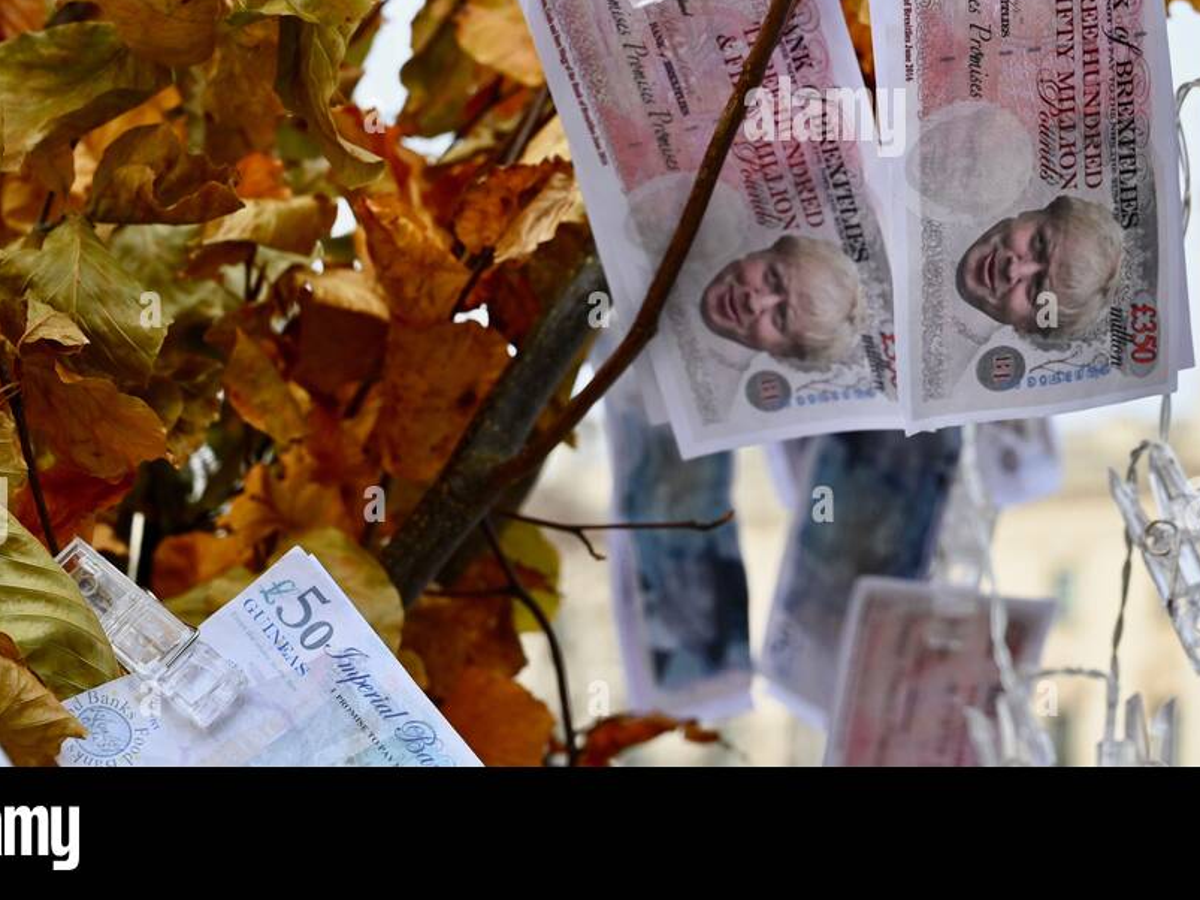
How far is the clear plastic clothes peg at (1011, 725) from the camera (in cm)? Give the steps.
Opposite edges: (968, 729), (1047, 730)
Real span ≈ 3.6 cm
Span in pixels = √((1047 - 968)² + (730 - 729)²) = 79 px
Focal length ≈ 2020 px
Depth = focal length · real span / span in pixels = 2020 · 3.6 / 79 = 92.1 cm
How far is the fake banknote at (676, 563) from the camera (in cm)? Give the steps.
Opposite edges: (638, 389), (674, 718)
Real span ≈ 17.0 cm
Span in pixels = √((674 - 638)² + (718 - 389)²) = 331 px
Depth = focal length · real span / span in pixels = 2020 · 17.0 / 331 = 103.7 cm
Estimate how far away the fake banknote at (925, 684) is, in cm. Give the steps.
Opposite edges: (841, 661), (1040, 661)
Real span ≈ 10.3 cm
Span in pixels = 1040 - 841 = 199 px
Depth = focal length · real span / span in pixels = 2020 · 10.3 / 199 = 104.6 cm
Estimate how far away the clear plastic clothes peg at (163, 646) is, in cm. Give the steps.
Opposite edges: (57, 557), (230, 714)
Real span ≈ 5.7 cm
Span in pixels = √((230 - 57)² + (714 - 557)²) = 234 px
Depth = focal length · real span / span in pixels = 2020 · 5.7 / 234 = 49.2 cm
